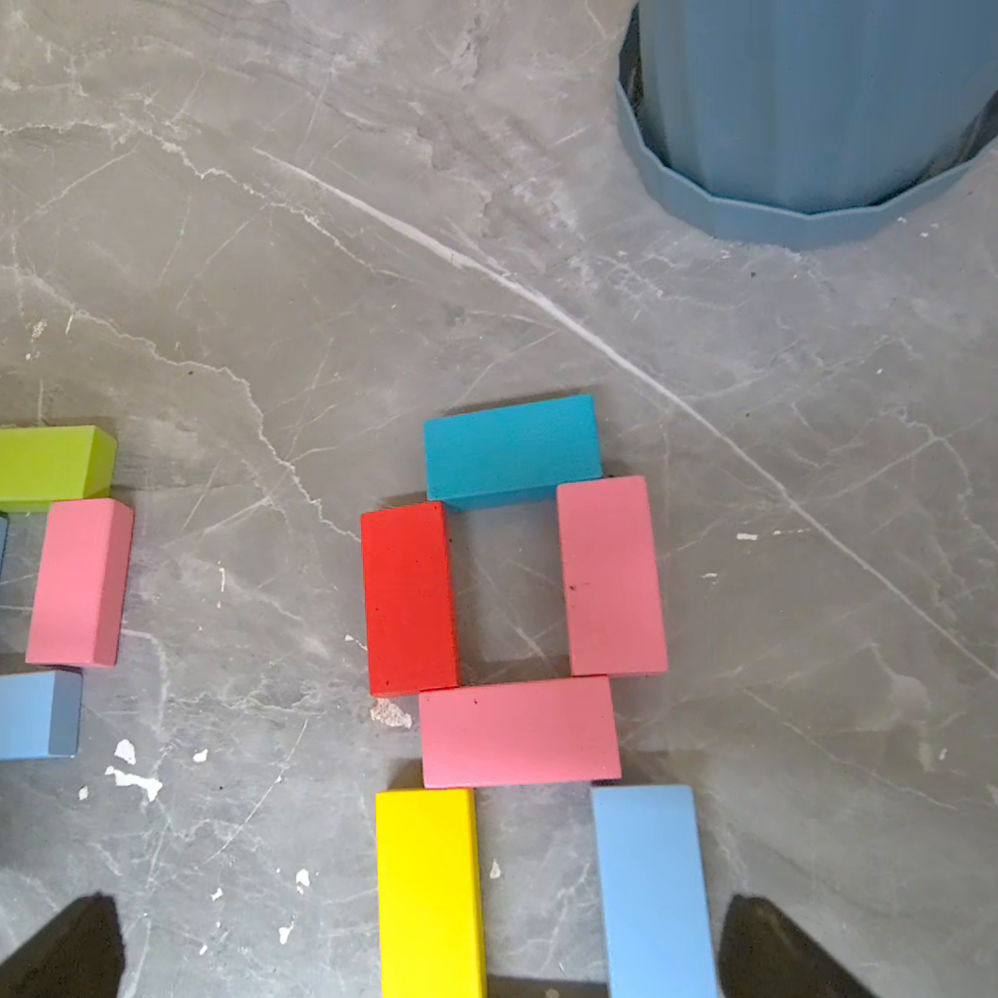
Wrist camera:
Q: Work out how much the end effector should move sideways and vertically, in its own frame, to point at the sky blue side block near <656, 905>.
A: right: 6.9 centimetres / down: 7.1 centimetres
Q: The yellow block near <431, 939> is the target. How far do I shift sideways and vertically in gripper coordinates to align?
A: right: 0.6 centimetres / down: 8.7 centimetres
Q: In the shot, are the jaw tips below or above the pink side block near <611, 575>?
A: below
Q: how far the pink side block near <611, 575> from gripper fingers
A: 13.5 centimetres
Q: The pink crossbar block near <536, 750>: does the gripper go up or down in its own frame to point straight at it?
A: down
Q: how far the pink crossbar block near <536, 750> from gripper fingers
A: 10.7 centimetres
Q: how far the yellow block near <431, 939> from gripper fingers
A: 10.6 centimetres
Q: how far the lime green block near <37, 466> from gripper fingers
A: 23.9 centimetres
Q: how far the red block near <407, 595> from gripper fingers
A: 12.6 centimetres
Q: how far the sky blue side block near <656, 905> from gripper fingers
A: 11.5 centimetres
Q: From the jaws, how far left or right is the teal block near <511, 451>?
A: right: 3.4 centimetres
